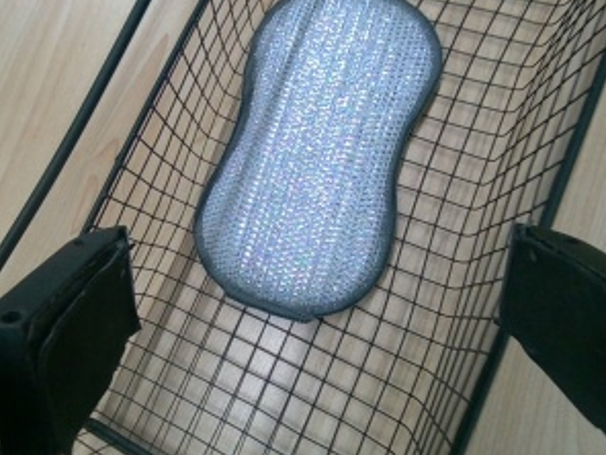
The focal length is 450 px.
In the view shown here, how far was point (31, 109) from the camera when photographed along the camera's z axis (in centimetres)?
27.1

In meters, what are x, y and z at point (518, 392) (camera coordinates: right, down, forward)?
(0.096, 0.073, 0.205)

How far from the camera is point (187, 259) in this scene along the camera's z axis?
0.237m

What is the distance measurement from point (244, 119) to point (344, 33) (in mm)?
67

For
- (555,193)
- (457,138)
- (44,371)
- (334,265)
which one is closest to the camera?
(44,371)

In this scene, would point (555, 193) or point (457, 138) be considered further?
point (457, 138)

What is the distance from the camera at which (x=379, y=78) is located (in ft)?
0.727

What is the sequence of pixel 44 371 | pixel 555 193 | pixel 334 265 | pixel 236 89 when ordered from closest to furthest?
1. pixel 44 371
2. pixel 555 193
3. pixel 334 265
4. pixel 236 89

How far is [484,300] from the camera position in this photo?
21.4 centimetres

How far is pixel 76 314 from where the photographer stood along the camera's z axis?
0.228 feet

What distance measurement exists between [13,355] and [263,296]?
0.153m

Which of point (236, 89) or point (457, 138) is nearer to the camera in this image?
point (457, 138)

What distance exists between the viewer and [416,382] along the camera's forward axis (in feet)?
0.695

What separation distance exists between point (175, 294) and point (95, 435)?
8.4 centimetres

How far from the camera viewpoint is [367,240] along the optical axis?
0.210 m

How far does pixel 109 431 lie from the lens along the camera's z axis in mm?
222

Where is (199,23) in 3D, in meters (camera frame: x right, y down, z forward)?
(-0.062, -0.123, 0.261)

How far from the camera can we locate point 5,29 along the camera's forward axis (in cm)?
28.5

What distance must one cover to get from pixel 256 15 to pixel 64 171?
0.149 m

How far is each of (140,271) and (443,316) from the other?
0.159 metres

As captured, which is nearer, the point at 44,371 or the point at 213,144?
the point at 44,371

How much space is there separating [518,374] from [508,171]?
0.309 feet

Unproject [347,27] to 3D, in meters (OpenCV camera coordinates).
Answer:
(0.022, -0.101, 0.225)
